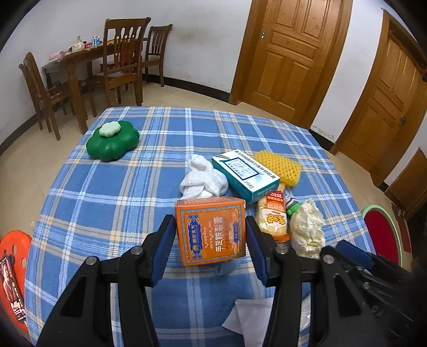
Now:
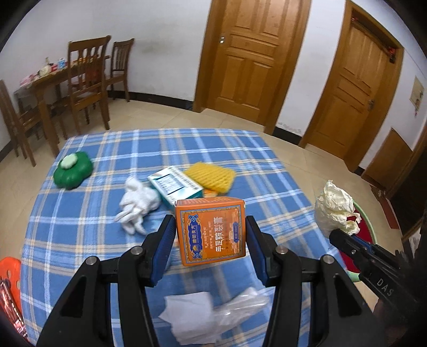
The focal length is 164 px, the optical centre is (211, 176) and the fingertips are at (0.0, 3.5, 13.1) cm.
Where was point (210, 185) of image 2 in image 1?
[280, 176]
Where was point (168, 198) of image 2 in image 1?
[244, 184]
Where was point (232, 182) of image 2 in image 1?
[299, 176]
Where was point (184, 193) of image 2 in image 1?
[262, 180]
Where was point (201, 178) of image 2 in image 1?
[271, 167]
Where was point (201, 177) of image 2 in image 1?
[271, 166]
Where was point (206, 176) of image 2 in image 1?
[275, 166]
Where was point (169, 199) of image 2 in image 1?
[244, 185]
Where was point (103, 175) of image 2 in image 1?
[151, 150]
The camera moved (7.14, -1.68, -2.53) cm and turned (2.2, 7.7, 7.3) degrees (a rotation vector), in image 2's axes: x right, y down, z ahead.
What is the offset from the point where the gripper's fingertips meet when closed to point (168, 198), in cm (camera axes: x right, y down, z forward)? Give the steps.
Same point in image 1: (244, 184)
Lens distortion: small
Without the rotation = (244, 184) rotated by (-2.2, -7.7, -7.3) degrees = (223, 187)
Parallax in x = 223 − 168 = 55 px
Pixels from centre = 223 − 211 = 12 px
Depth = (focal length × move right − pixels from centre × move ahead) ÷ parallax = (164 × 7.14 − 12 × (-2.53)) ÷ 55 = (1170.96 − (-30.36)) ÷ 55 = 1201.32 ÷ 55 = 21.8 cm
Right of the camera = (x − centre x) × depth ÷ focal length = (168 − 211) × 21.8 ÷ 164 = -5.7 cm
Down from the camera = (y − centre y) × depth ÷ focal length = (198 − 176) × 21.8 ÷ 164 = 2.9 cm
Offset = (right, down, depth) − fingertips = (-5.7, 2.9, 21.8) − (0.0, 3.5, 13.1) = (-5.7, -0.6, 8.7) cm
Between the fingers? no
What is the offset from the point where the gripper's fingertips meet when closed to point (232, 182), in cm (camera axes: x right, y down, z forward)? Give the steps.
Same point in image 1: (299, 176)
Lens distortion: too large to triangulate
Depth ≈ 27.9 cm
Right of the camera = (x − centre x) × depth ÷ focal length = (232 − 211) × 27.9 ÷ 164 = 3.6 cm
Down from the camera = (y − centre y) × depth ÷ focal length = (182 − 176) × 27.9 ÷ 164 = 1.0 cm
Offset = (right, down, depth) − fingertips = (3.6, 1.0, 27.9) − (0.0, 3.5, 13.1) = (3.6, -2.5, 14.8) cm
Between the fingers? no
